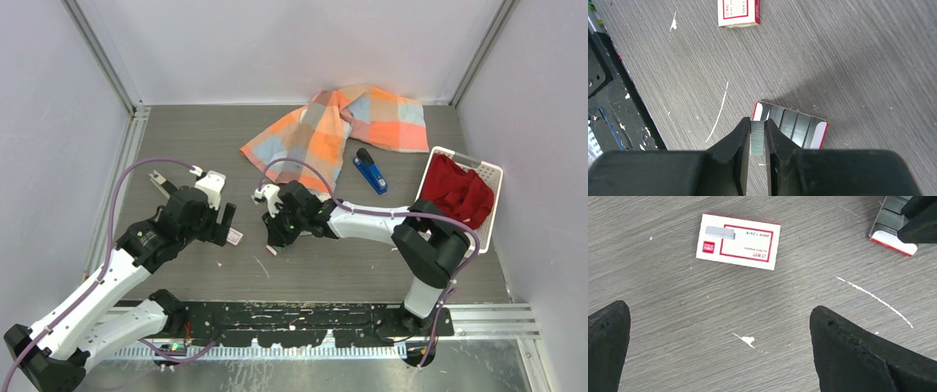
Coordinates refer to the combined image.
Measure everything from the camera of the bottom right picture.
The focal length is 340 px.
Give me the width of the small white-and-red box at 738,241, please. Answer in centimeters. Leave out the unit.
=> 3.9
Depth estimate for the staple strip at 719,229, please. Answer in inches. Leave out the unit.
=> 11.6
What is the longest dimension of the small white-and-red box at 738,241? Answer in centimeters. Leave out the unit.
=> 6.8
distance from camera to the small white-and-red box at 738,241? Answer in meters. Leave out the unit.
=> 0.293
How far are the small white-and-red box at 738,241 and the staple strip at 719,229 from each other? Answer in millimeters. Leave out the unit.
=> 19
